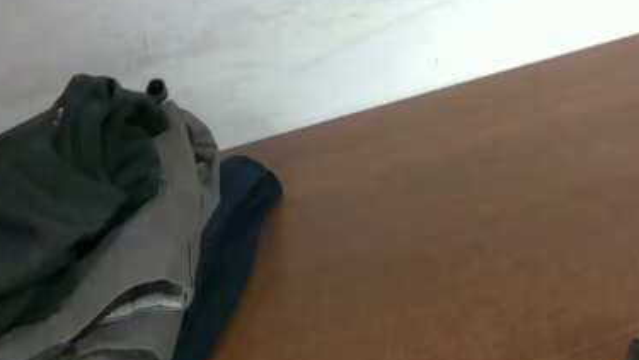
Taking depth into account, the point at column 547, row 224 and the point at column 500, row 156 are 4 inches apart.
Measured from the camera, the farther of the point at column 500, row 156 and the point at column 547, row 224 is the point at column 500, row 156.
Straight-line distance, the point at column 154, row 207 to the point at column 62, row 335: 4 inches.
